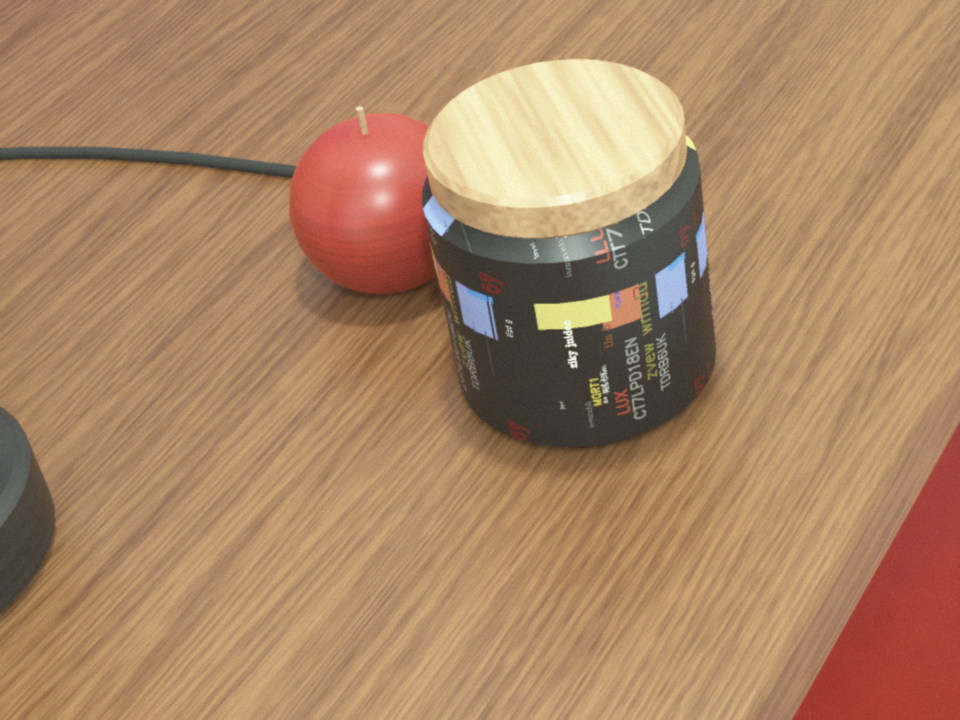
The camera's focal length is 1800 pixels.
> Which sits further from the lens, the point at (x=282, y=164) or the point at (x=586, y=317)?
point at (x=282, y=164)
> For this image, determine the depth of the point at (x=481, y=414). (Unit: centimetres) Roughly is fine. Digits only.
60
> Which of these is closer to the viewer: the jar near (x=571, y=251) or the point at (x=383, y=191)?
jar near (x=571, y=251)
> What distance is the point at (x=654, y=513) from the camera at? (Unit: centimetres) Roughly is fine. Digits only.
57
